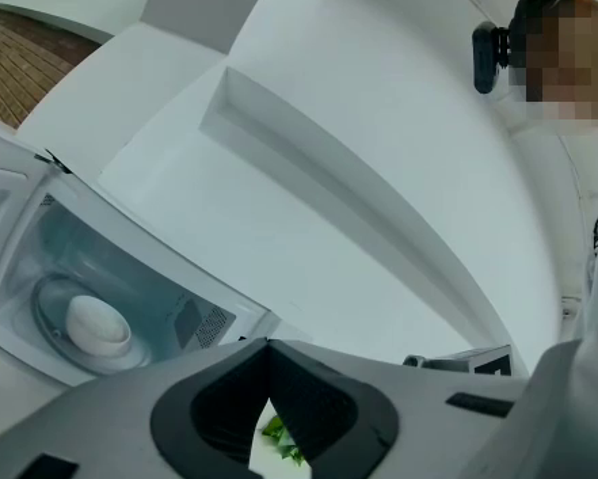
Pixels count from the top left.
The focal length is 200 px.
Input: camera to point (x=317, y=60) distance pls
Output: 54.0 cm
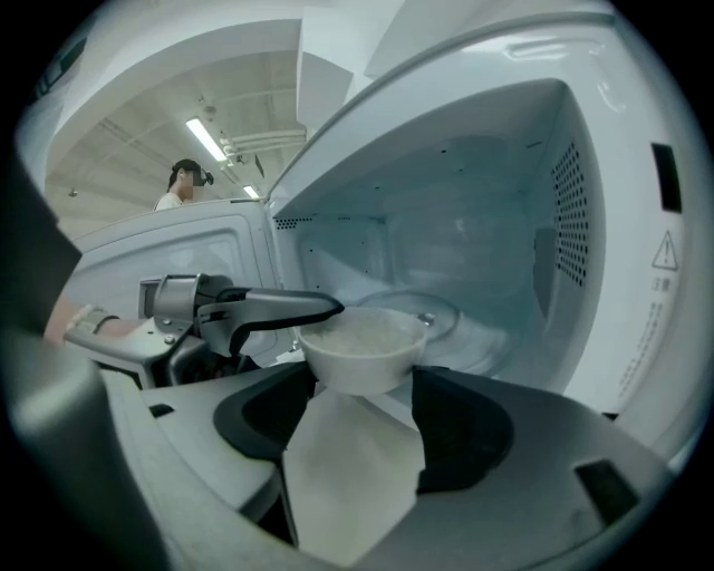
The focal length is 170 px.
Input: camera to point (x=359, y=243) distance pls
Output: 33.5 cm
